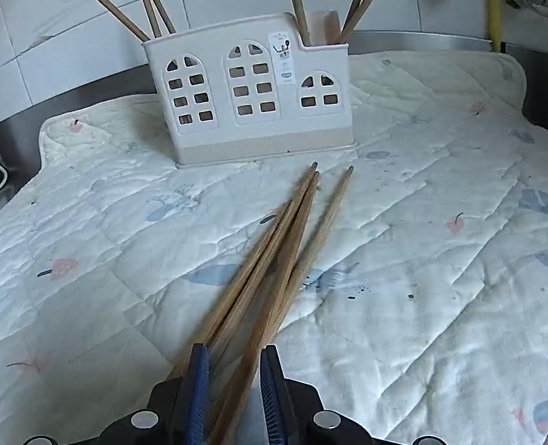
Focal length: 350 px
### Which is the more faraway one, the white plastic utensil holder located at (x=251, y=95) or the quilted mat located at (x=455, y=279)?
white plastic utensil holder

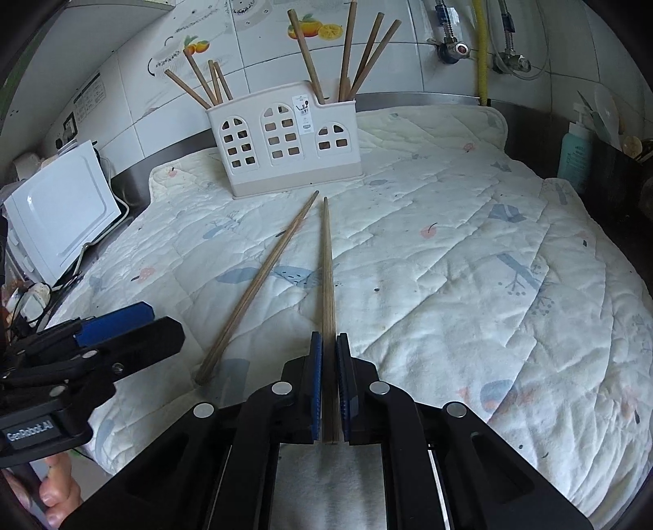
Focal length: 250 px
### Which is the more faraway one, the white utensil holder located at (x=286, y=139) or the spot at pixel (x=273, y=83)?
spot at pixel (x=273, y=83)

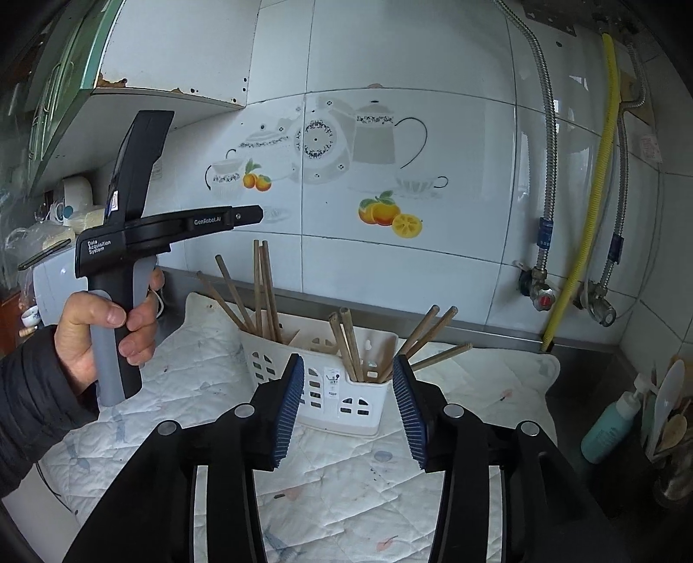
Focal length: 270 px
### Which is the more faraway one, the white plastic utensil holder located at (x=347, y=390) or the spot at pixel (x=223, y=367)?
spot at pixel (x=223, y=367)

